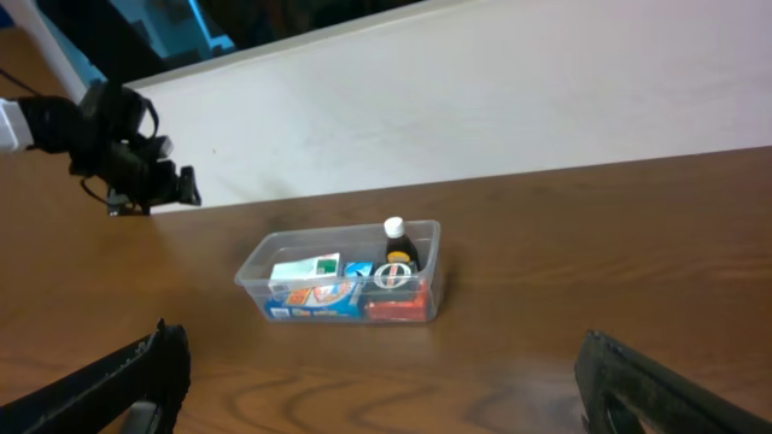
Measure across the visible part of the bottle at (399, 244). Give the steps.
Actual span ≈ 7.2 cm
Opposite edges: (394, 217), (403, 262)
Apparent span = √((403 - 394)² + (262 - 217)²) = 46 px
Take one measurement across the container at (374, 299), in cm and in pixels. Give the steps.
Actual span ≈ 15.4 cm
Opposite edges: (338, 228), (338, 321)
Apparent span = 321 - 228 = 93 px
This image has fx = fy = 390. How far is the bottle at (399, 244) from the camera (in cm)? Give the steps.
Depth = focal length × actual span / apparent span = 390 × 7.2 / 46 = 61.0 cm
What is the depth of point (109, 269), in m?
0.987
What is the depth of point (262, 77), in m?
0.884
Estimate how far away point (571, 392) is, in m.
0.425
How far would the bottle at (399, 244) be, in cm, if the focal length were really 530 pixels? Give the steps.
Depth = focal length × actual span / apparent span = 530 × 7.2 / 46 = 83.0 cm
